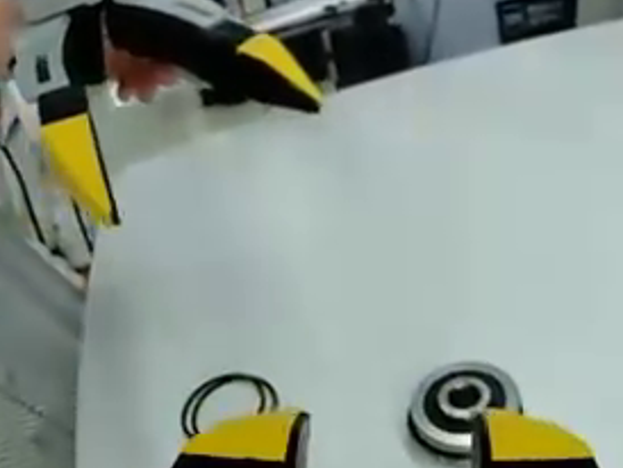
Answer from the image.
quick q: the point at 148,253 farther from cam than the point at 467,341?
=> yes
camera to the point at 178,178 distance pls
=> 19.3 inches
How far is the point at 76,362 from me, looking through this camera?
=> 11.7 inches
